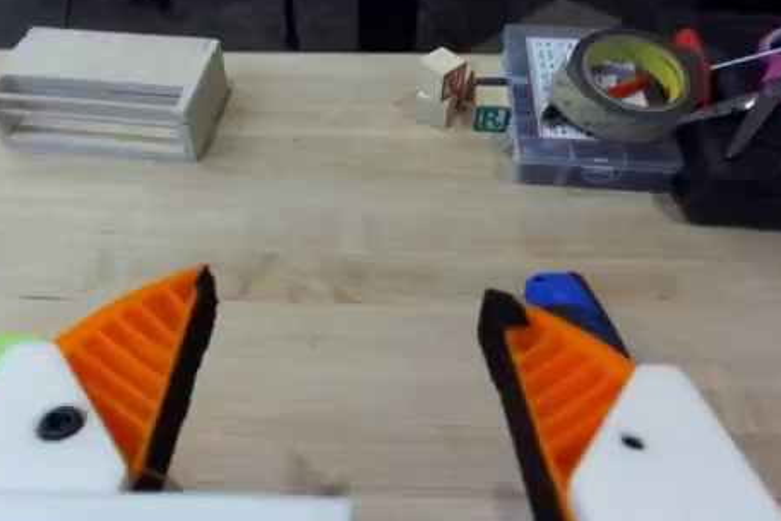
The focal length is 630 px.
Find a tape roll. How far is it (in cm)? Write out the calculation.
Location: (617, 120)
Edge pixels: (571, 58), (686, 115)
Size in pixels = sqrt((686 - 571)^2 + (115 - 58)^2) = 128 px
Real size: about 9.9 cm
Distance from the camera = focal length * real size / size in pixels = 630 * 9.9 / 128 = 48.7 cm
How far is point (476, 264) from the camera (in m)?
0.477
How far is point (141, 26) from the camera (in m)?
2.264
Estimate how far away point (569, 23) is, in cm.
201.2
